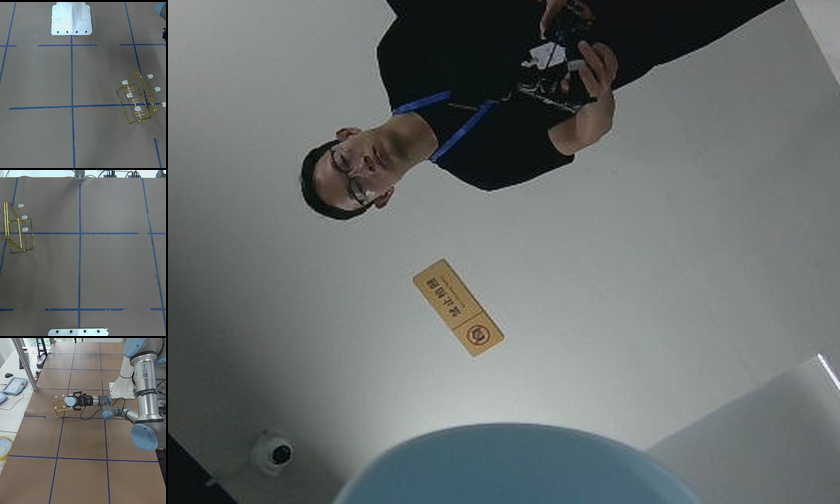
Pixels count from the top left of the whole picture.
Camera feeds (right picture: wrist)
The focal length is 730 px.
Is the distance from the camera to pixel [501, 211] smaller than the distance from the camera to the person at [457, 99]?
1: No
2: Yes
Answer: 1
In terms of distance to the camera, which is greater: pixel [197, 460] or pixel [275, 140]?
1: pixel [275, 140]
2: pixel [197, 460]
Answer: 2
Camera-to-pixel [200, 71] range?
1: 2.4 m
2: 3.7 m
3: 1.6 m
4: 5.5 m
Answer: 1
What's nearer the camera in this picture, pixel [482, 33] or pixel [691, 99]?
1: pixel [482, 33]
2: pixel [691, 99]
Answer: 1
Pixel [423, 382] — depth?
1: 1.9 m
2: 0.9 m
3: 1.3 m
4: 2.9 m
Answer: 4
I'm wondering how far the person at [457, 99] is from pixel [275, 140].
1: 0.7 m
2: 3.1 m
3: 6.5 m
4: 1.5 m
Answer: 4
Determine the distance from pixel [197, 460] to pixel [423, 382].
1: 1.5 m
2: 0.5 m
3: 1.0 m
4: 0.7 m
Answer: 3
